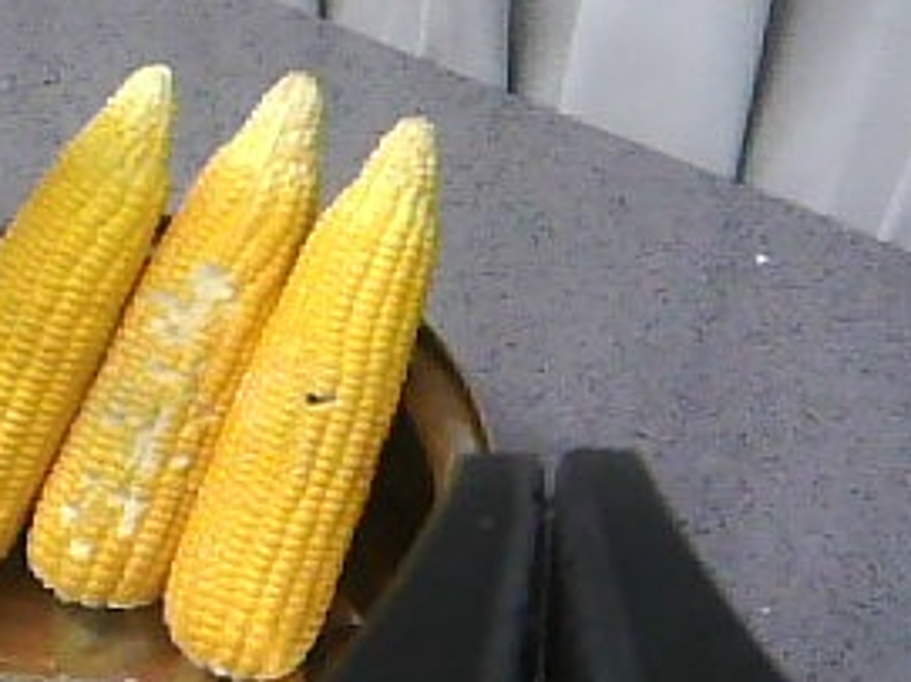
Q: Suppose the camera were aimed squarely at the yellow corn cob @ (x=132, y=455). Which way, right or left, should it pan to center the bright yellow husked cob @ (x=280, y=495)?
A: right
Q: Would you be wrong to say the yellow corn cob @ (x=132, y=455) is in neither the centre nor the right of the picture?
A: no
